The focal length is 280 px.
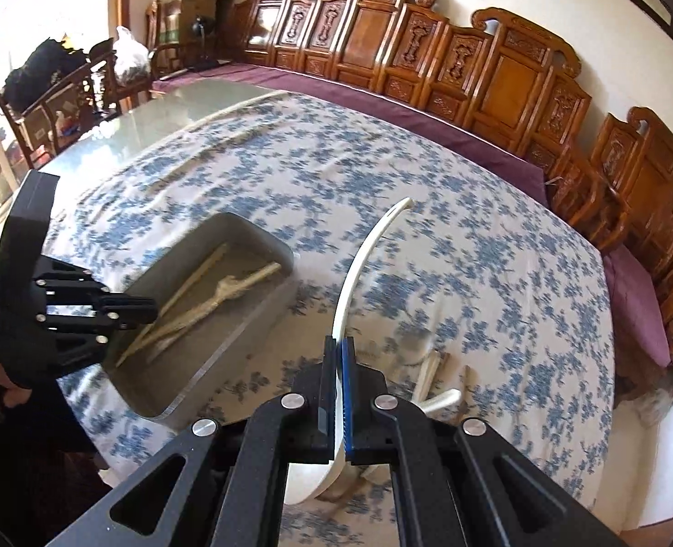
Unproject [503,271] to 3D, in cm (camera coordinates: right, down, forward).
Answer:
(24.8, -0.4, 36.9)

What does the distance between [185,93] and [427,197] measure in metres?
0.81

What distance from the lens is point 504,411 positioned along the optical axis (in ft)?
0.80

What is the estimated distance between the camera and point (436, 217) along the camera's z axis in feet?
1.36

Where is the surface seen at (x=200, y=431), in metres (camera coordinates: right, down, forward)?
(-0.037, 0.043, 0.062)

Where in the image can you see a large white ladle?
[363,260]

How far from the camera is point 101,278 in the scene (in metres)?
0.27

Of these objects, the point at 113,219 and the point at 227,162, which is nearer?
the point at 113,219

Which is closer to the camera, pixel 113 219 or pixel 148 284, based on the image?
pixel 148 284

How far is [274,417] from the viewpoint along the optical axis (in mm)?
69

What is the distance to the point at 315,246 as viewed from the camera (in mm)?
347

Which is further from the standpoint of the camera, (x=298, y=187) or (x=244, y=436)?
(x=298, y=187)

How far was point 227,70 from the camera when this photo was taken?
3.978ft

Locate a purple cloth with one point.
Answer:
(431, 118)

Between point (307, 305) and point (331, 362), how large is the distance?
19.5 centimetres

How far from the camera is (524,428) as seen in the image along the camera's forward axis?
0.756ft

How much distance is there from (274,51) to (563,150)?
1.58m

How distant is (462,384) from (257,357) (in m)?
0.21

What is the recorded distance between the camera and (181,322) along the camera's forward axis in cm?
25.9
